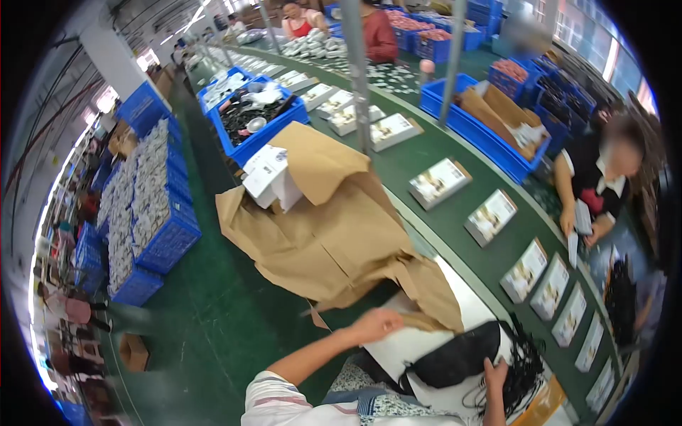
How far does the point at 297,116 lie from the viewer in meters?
0.941

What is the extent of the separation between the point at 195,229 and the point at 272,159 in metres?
1.782

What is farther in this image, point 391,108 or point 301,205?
point 391,108

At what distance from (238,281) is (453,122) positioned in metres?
1.876

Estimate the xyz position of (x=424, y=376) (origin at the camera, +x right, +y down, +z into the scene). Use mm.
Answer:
(239, 441, 465)

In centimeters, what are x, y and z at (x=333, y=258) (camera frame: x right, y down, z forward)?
(-1.9, 11.6, 65.5)

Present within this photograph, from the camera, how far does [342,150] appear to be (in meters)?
0.625

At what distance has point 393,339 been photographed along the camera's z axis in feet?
1.713

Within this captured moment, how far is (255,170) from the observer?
0.691m

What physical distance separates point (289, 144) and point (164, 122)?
4.075 meters

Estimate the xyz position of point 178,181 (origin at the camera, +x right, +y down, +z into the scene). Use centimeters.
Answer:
(-191.7, -46.5, 204.3)

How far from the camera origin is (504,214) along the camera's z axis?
1.949ft

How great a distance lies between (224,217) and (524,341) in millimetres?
1126

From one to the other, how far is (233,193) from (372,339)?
662mm

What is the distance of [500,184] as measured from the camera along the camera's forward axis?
2.839 feet

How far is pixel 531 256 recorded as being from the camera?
1.684 feet

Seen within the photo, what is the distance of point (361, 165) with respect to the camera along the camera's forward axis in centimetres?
60.9

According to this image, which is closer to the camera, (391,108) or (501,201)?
(501,201)

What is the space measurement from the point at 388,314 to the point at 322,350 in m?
0.168

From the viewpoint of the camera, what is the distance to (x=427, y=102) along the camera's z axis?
87.8 centimetres
